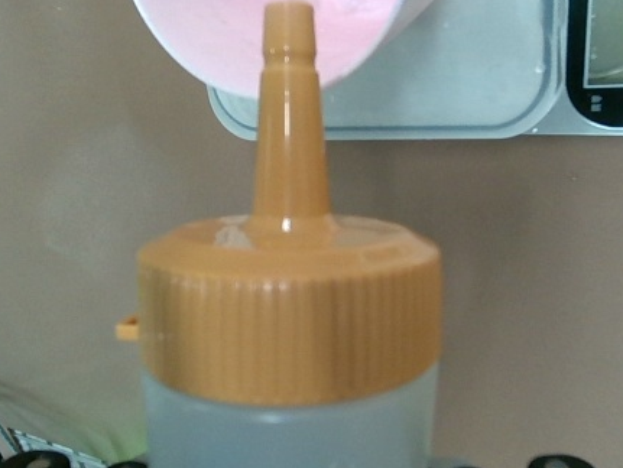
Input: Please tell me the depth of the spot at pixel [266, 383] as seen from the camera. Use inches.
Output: Approximately 2.8 in.
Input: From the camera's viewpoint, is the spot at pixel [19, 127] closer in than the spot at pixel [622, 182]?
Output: No.
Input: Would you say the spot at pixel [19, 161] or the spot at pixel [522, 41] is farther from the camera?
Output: The spot at pixel [19, 161].
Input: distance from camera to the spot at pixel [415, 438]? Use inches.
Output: Approximately 3.6 in.
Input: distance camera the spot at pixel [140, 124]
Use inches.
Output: Approximately 12.8 in.
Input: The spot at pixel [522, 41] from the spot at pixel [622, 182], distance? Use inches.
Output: Approximately 3.2 in.
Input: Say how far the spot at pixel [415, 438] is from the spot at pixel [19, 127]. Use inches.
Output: Approximately 14.4 in.
